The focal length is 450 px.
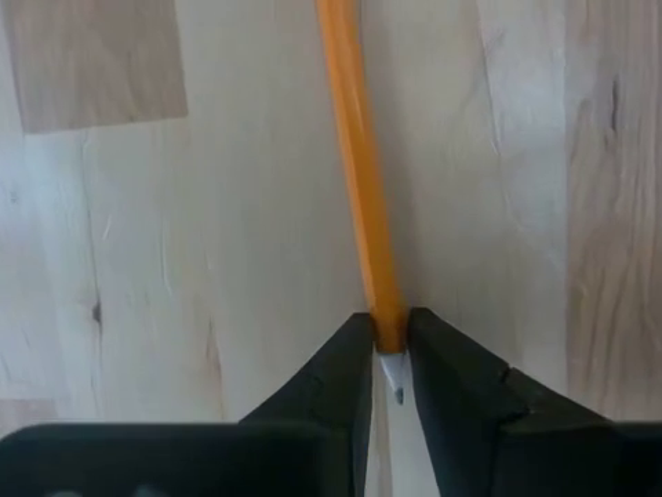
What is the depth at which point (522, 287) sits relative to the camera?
0.104 m

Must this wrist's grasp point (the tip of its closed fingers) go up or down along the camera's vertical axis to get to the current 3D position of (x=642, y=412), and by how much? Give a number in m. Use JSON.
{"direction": "down", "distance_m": 0.020}

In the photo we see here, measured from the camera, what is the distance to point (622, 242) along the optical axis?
0.099 metres

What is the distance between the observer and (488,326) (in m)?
0.106

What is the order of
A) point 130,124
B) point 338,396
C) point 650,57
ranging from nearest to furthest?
point 338,396, point 650,57, point 130,124

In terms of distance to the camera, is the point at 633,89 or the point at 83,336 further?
the point at 83,336

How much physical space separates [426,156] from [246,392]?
0.075m

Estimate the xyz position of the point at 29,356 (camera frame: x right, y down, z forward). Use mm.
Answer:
(-84, 30, 128)

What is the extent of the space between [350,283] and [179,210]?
4.6 cm

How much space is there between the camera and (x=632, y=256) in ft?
0.324

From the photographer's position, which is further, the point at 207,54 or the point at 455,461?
the point at 207,54

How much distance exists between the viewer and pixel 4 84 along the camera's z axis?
0.379 ft

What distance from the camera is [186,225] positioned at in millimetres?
114

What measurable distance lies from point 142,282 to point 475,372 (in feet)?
0.284

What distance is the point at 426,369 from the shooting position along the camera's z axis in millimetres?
89

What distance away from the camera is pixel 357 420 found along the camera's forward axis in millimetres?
63

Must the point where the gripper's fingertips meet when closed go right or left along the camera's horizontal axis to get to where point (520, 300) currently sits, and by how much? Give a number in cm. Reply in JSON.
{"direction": "right", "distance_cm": 3.0}

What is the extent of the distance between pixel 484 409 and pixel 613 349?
0.060m

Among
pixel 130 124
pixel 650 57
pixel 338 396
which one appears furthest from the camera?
pixel 130 124

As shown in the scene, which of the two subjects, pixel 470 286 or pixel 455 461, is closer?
pixel 455 461

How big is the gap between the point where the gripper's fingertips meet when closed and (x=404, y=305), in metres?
0.006

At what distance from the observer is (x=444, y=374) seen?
0.257ft

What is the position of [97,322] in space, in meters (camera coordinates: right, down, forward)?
(-0.063, 0.020, 0.123)

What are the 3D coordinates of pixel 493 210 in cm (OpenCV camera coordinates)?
(3.7, -0.9, 10.2)

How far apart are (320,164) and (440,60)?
0.035 m

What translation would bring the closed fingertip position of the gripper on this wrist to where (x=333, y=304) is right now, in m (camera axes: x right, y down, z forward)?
(-0.014, -0.006, 0.003)

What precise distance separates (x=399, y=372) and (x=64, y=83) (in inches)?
4.30
